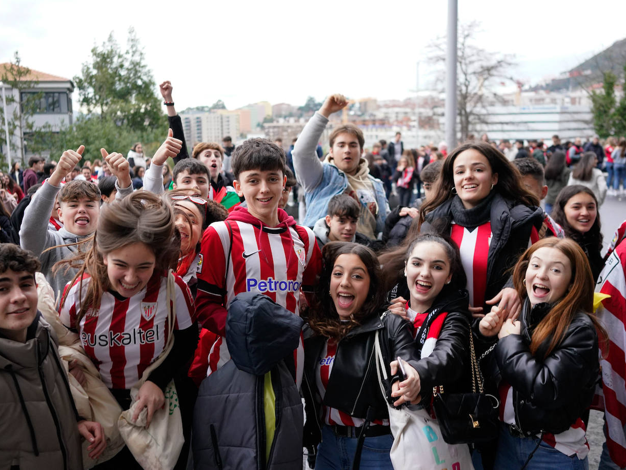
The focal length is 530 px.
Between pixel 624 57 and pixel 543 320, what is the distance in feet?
146

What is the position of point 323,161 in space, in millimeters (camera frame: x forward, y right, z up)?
(4782, 91, 654)

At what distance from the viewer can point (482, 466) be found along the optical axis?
8.64 ft

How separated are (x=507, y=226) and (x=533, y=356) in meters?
0.69

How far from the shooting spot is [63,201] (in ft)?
10.6

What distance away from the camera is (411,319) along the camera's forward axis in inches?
103

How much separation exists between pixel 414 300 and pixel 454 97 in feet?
18.4

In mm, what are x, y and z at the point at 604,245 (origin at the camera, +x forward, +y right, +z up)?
(9080, 4880, -176)

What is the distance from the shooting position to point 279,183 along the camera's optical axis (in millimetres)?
2670

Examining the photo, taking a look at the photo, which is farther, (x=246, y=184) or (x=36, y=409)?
(x=246, y=184)

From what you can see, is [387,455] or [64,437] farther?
[387,455]

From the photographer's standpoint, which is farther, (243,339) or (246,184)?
(246,184)

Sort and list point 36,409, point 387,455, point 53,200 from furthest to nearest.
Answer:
1. point 53,200
2. point 387,455
3. point 36,409

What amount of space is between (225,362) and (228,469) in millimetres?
489

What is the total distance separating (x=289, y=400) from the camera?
221cm

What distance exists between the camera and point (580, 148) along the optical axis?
2262 cm

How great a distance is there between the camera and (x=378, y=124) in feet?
253

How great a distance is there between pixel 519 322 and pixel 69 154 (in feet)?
7.61

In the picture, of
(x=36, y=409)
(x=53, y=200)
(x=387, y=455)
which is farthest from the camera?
(x=53, y=200)

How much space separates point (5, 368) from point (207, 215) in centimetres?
169

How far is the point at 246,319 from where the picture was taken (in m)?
2.11

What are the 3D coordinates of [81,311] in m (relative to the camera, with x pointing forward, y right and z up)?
(2.25, -0.99, -0.32)

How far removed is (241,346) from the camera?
214 centimetres
